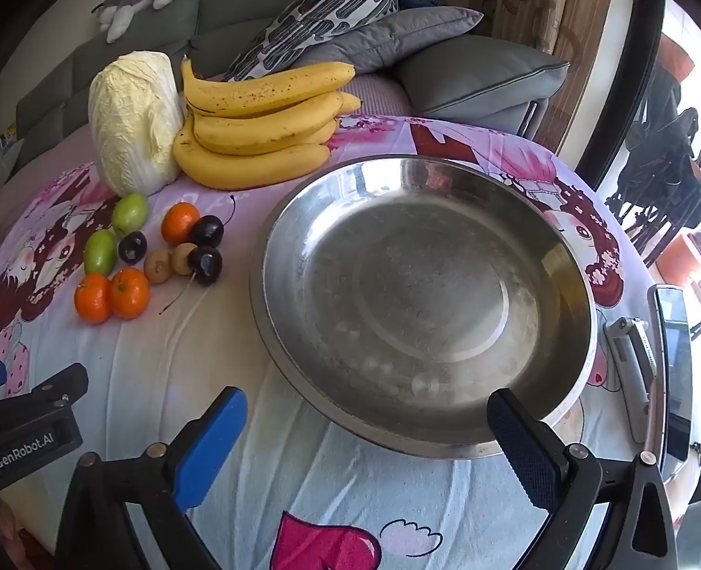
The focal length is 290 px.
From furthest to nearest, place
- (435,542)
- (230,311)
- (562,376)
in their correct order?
(230,311)
(562,376)
(435,542)

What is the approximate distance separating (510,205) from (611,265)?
0.444 feet

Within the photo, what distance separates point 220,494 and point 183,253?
6.41 inches

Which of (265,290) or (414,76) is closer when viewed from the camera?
(265,290)

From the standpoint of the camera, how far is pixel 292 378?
4.72 inches

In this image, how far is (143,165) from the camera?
0.215m

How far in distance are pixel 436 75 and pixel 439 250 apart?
38.5 cm

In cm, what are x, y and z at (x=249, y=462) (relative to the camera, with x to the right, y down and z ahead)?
(-5.1, 8.6, 11.6)

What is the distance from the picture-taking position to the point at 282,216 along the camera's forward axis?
19.4cm

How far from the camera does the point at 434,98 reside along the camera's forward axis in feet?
1.293

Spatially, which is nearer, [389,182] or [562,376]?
[562,376]

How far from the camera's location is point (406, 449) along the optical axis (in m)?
0.099

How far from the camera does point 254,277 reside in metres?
0.160

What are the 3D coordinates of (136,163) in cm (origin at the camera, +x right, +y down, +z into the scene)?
(-21.2, -12.3, 20.8)

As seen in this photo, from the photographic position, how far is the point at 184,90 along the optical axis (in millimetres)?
212

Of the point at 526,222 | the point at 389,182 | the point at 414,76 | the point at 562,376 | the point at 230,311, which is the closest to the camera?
the point at 562,376

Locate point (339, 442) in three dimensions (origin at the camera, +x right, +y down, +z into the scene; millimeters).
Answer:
(-6, 76, 125)

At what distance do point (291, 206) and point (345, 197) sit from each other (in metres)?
0.052

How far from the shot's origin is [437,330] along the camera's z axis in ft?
0.558

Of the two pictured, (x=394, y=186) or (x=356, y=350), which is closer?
(x=356, y=350)

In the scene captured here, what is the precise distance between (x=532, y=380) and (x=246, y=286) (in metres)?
0.196

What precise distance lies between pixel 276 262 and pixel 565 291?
7.97 inches

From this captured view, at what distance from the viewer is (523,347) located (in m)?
0.159
